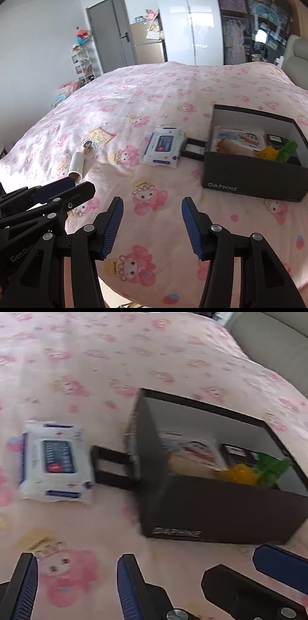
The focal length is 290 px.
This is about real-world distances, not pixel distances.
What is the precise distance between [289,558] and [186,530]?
0.248 metres

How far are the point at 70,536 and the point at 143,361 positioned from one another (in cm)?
71.9

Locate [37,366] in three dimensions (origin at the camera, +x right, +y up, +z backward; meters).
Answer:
(-0.259, 0.240, -0.603)

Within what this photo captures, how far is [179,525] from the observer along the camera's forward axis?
0.382 meters

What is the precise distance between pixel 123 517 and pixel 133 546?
0.152 ft

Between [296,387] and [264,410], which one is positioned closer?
[264,410]

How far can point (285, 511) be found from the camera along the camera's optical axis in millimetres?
414

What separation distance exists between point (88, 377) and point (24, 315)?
18.26 inches

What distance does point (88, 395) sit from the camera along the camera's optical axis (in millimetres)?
592

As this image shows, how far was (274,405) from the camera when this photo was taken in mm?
841

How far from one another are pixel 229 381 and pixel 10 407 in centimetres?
67.1

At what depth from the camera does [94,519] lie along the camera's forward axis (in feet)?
1.154

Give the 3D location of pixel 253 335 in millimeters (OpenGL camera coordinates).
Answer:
(529, 638, -1262)

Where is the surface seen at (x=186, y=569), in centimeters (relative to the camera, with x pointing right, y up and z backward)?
(4.6, -13.0, -35.1)

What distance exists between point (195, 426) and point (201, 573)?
30.1 cm

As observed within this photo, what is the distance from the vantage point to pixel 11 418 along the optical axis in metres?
0.432

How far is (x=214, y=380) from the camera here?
869 millimetres

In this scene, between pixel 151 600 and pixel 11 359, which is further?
pixel 11 359

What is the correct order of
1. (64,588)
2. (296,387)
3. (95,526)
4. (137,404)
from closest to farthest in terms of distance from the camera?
(64,588)
(95,526)
(137,404)
(296,387)

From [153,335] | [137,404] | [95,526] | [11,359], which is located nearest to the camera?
[95,526]

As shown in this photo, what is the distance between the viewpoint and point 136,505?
40.4cm

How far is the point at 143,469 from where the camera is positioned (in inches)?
16.36

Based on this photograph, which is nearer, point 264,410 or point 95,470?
point 95,470
